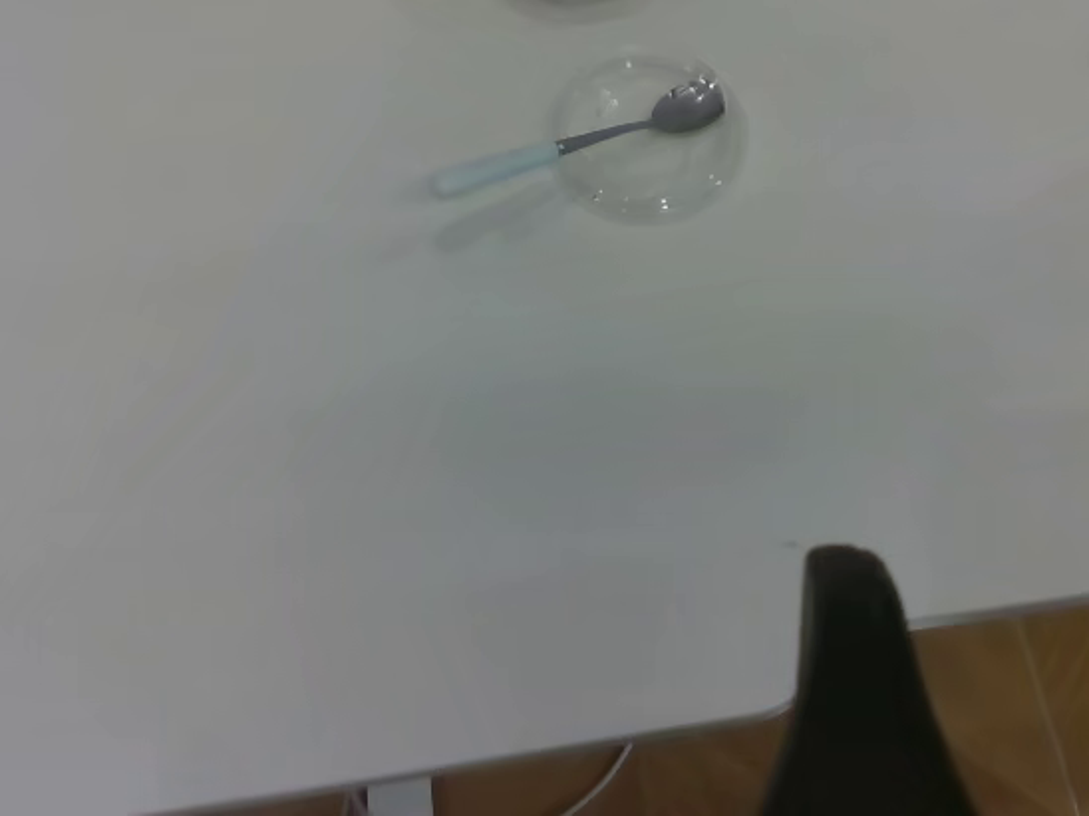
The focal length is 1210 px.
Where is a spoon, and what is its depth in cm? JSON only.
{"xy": [690, 106], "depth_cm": 56.6}
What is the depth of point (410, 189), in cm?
55.1
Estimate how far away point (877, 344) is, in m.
0.518
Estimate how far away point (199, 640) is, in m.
0.465
